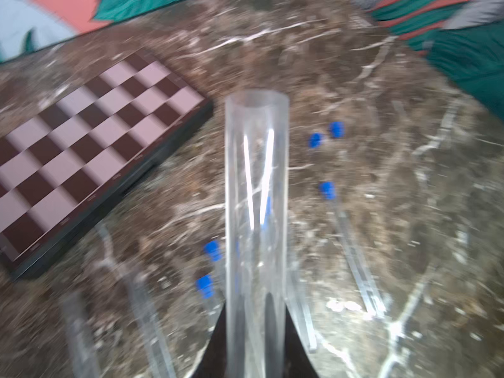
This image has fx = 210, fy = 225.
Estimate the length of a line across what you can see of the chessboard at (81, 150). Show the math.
Physical size ≈ 14.8 cm
Edges: (48, 107), (119, 199)
Size in pixels = sqrt((119 - 48)^2 + (199 - 107)^2) = 116 px
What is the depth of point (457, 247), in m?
0.28
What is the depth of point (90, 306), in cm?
21.9
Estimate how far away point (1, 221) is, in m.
0.21
